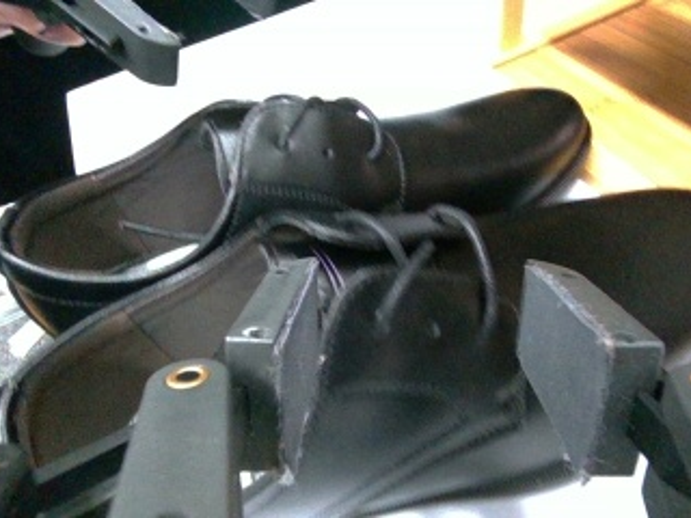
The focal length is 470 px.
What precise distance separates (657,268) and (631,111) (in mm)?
163

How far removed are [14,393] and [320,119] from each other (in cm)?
13.6

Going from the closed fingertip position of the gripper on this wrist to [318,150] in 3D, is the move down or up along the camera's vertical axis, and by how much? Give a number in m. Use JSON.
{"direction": "up", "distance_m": 0.050}

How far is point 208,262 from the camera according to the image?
0.17m

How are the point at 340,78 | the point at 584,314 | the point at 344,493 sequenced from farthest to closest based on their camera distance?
the point at 340,78 → the point at 344,493 → the point at 584,314

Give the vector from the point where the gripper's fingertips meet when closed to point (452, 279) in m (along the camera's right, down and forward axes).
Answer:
(0.019, 0.000, 0.036)

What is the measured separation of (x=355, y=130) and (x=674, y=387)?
155 mm

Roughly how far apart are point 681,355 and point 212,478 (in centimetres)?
17.7

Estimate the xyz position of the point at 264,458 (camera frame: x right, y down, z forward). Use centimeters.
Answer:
(-1.2, 3.0, 7.1)

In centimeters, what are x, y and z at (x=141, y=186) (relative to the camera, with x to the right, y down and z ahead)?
(-8.9, -3.2, 21.1)

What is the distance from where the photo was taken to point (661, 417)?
6.1 centimetres

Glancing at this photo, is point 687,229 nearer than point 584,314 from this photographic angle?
No

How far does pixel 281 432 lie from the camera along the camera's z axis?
7.1cm

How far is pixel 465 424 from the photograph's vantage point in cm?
14.0

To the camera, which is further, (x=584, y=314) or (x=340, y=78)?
(x=340, y=78)

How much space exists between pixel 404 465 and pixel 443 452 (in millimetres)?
13

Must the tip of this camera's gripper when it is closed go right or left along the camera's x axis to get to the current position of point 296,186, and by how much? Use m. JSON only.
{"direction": "left", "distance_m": 0.034}

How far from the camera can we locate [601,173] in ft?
0.86

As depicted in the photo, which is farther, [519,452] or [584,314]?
[519,452]

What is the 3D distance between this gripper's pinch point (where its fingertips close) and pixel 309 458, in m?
0.06

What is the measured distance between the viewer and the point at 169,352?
0.543ft

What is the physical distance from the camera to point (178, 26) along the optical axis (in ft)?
1.88

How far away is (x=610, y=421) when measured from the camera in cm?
6.8

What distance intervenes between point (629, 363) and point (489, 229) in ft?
0.38

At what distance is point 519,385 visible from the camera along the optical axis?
146 millimetres

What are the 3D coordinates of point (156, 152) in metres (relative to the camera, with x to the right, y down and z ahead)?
(-0.084, -0.048, 0.215)

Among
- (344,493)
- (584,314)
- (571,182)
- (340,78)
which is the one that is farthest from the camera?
(340,78)
